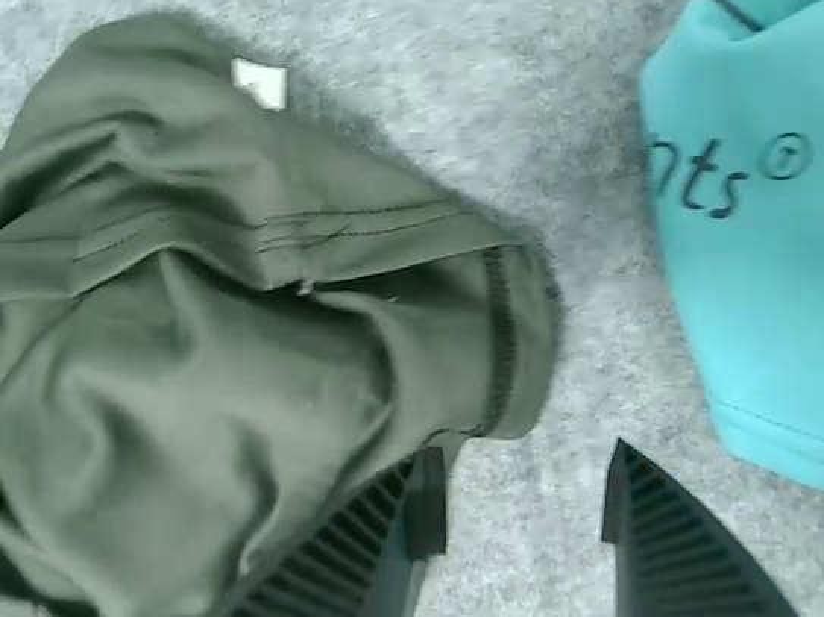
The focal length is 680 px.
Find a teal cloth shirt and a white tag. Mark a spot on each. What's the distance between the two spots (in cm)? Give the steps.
Teal cloth shirt: pixel (808, 108), depth ≈ 15.6 cm
White tag: pixel (261, 81), depth ≈ 20.3 cm
Gap in the image plane ≈ 14.2 cm
Depth gap = 20.3 - 15.6 = 4.7 cm
Total distance = sqrt(gap in the image plane^2 + depth gap^2) = sqrt(14.2^2 + 4.7^2) = 15.0 cm
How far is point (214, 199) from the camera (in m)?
0.187
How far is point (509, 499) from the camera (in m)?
0.216
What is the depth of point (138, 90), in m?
0.188
